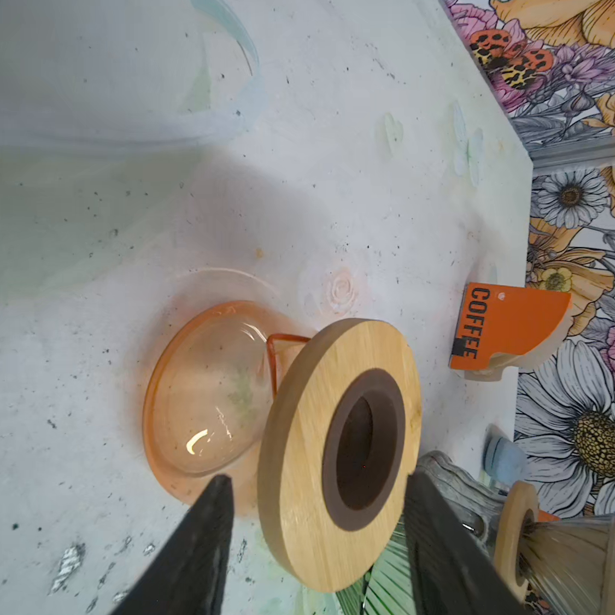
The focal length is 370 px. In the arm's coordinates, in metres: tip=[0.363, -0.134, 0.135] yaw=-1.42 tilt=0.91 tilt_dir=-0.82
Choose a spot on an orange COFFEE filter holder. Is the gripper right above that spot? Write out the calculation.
Orange COFFEE filter holder: at (506, 325)
Going straight down, the gripper lands at: (128, 399)
Gap right in the picture ~ 0.408 m
Gap up in the picture ~ 0.005 m
Picture right, in the arm's axes = (cos(yaw), sin(yaw)) = (cos(-1.42), sin(-1.42)) = (0.150, -0.989)
Picture up, in the arm's axes = (-sin(yaw), cos(yaw)) = (0.989, 0.150)
Move = gap right * picture right + gap up * picture up = 0.408 * (0.150, -0.989) + 0.005 * (0.989, 0.150) = (0.066, -0.403) m
Goal = tip + move = (0.363, -0.134) + (0.066, -0.403) = (0.429, -0.537) m
Distance to move = sqrt(0.066**2 + (-0.403)**2) = 0.408 m
Lined up (within 0.02 m)? 0.408 >= 0.02, so no
